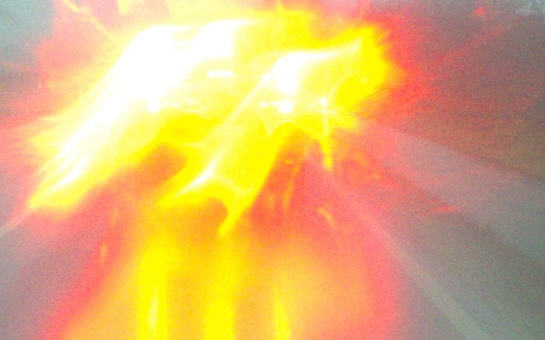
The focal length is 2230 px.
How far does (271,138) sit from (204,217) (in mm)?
999

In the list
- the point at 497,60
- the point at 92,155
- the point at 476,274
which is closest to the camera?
the point at 476,274

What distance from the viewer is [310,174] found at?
21.9 meters

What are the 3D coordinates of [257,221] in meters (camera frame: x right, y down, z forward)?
(-0.15, 0.50, 22.07)

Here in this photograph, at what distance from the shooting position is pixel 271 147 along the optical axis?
859 inches

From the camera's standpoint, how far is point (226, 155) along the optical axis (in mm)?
21816

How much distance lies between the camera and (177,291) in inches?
864

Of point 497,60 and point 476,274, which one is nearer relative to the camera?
point 476,274

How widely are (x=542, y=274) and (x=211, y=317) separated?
4735 millimetres

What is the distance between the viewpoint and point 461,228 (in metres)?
22.8

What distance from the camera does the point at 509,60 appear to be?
179 feet

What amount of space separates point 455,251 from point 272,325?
2873 millimetres

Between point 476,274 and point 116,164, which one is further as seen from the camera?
point 116,164

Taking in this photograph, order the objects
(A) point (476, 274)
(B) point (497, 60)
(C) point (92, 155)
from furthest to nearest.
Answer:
(B) point (497, 60) > (C) point (92, 155) > (A) point (476, 274)

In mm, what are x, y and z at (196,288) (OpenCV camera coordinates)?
(-735, 1151, 21810)

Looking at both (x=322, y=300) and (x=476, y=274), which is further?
(x=322, y=300)

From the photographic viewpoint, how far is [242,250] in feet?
72.0

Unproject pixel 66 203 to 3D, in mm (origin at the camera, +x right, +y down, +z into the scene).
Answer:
(-2323, 369, 25079)

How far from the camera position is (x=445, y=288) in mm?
15489

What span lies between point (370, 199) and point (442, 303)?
399 inches

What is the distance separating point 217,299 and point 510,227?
115 inches

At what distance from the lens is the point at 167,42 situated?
21.7 m

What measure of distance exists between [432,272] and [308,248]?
525cm
